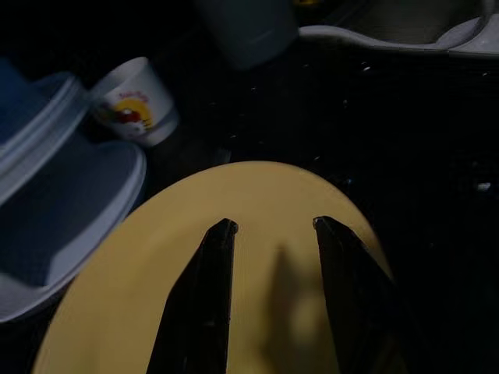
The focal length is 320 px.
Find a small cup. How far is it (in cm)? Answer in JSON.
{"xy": [132, 101], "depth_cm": 34.2}
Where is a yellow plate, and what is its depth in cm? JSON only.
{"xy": [103, 330], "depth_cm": 20.1}
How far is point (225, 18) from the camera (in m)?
0.369
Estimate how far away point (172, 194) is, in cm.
24.5
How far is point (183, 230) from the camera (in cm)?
22.9
